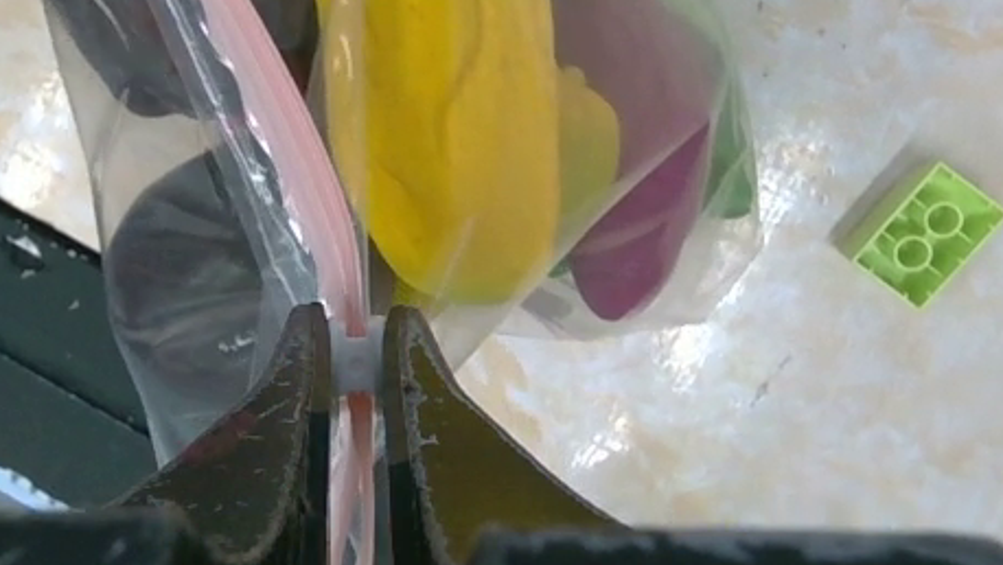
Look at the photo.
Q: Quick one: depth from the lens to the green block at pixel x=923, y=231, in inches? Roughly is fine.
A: 14 in
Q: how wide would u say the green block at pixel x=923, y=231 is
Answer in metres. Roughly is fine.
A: 0.05 m
